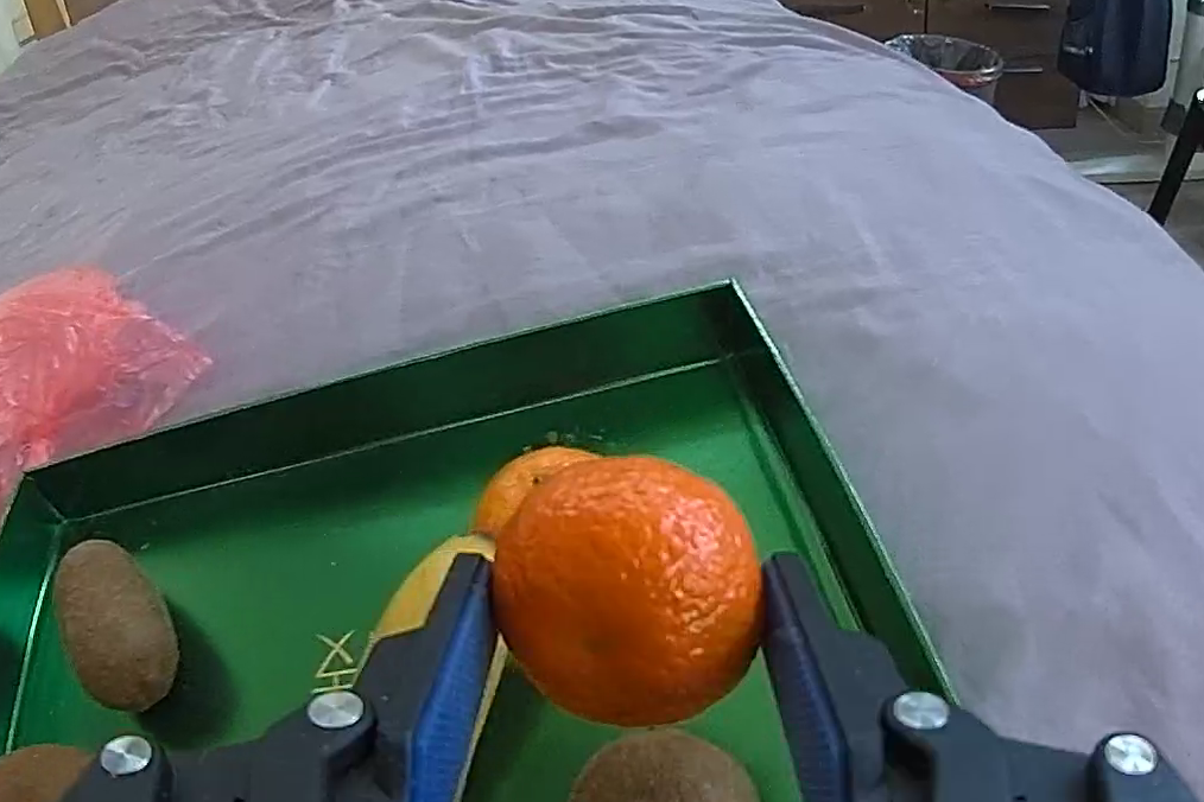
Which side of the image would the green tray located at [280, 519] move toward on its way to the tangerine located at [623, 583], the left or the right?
right
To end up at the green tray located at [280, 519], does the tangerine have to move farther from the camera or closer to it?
farther
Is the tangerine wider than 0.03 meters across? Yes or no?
yes
